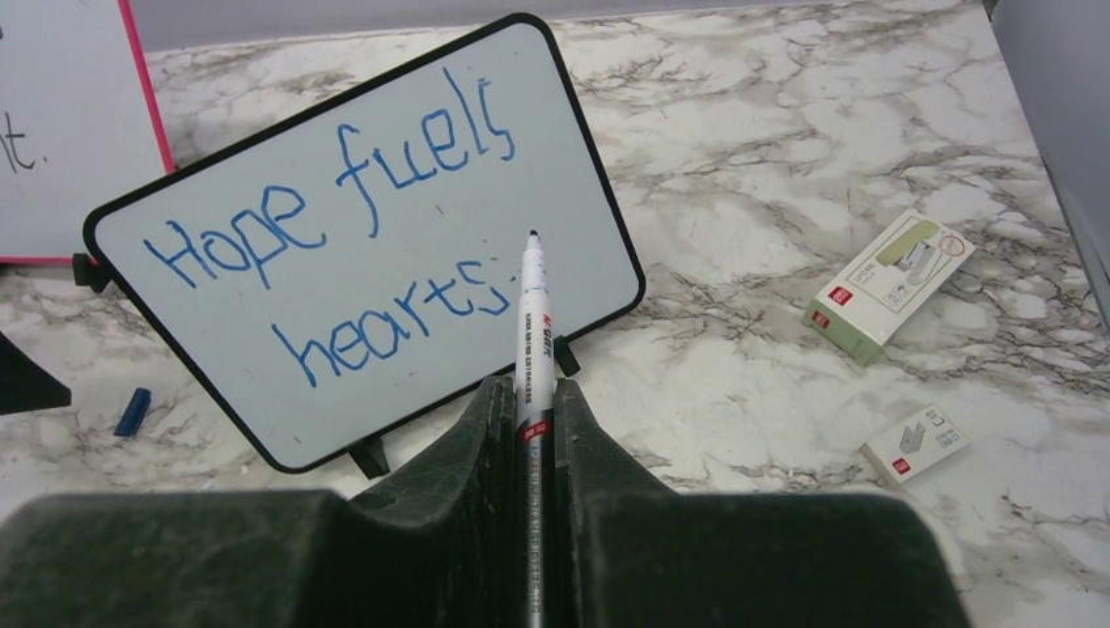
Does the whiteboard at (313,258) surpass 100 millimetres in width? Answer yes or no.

yes

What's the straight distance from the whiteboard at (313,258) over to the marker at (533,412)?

288 millimetres

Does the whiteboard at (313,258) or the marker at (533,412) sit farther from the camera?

the whiteboard

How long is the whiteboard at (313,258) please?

296 millimetres

